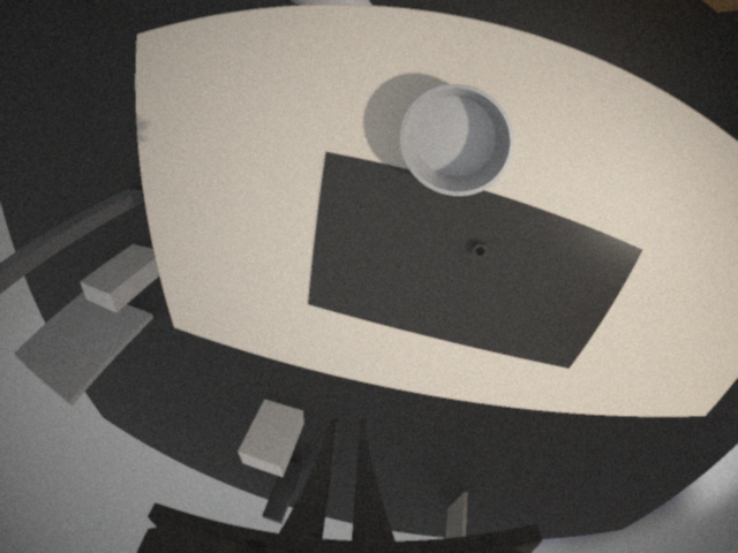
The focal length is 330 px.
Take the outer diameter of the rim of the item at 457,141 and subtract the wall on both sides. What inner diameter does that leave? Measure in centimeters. 11.1 cm.
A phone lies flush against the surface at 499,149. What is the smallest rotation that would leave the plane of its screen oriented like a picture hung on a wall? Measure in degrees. 11°.
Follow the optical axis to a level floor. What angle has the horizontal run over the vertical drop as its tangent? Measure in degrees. 33°.
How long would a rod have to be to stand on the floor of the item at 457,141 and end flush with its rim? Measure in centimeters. 4.5 cm.
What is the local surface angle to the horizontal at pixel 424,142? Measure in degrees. 0°.
